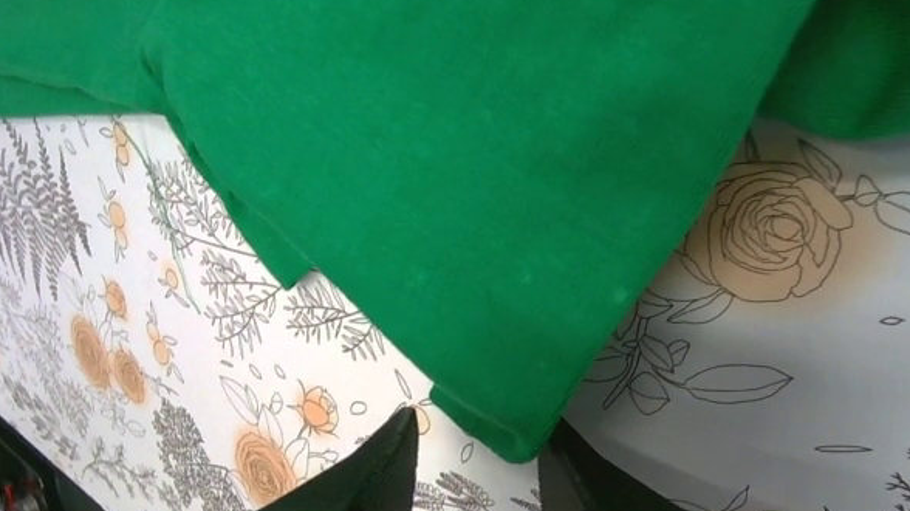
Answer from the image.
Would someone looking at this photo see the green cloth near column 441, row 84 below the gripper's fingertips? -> no
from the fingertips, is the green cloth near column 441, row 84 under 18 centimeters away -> yes
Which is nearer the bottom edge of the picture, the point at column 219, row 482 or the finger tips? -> the point at column 219, row 482
